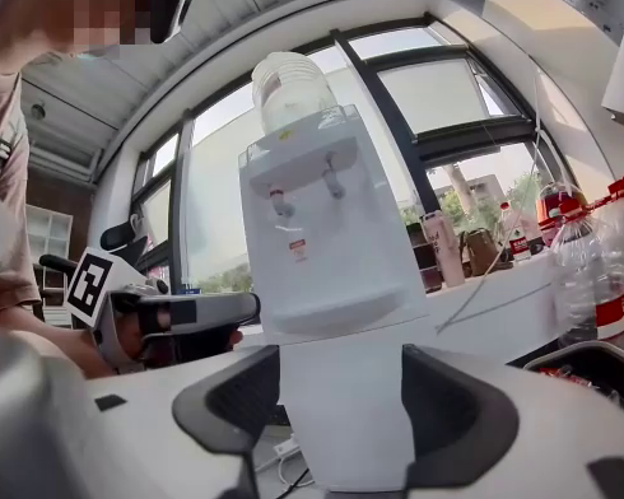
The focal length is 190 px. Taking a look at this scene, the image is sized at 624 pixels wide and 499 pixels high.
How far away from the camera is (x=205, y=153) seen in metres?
1.481

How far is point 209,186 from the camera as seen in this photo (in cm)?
139.0

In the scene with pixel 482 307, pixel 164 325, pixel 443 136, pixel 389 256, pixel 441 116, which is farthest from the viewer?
pixel 441 116

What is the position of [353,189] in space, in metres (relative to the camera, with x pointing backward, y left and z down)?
(-0.350, -0.077, -0.115)

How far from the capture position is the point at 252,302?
0.167 m

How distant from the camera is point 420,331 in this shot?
26.8 cm

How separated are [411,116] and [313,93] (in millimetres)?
837

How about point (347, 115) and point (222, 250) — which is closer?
point (347, 115)

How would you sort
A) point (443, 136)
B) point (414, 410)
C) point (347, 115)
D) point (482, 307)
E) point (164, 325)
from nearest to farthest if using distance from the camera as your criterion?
point (414, 410)
point (164, 325)
point (347, 115)
point (482, 307)
point (443, 136)

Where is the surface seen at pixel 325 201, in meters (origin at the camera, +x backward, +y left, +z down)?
(-0.369, -0.025, -0.093)

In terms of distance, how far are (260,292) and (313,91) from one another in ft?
1.824

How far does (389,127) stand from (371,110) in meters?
0.257

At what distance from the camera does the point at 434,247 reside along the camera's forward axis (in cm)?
56.2

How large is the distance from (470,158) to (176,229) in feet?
6.748

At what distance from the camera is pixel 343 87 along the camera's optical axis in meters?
1.097

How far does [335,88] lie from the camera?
43.95 inches

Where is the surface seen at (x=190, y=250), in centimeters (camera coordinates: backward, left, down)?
(-138.2, 93.8, 0.2)

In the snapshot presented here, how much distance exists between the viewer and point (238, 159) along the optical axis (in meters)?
0.435

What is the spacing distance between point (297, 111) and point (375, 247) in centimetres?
42.3

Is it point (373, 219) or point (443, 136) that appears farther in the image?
point (443, 136)

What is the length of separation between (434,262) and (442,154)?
2.079 feet

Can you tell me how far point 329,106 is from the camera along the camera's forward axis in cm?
46.9

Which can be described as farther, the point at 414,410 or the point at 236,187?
the point at 236,187
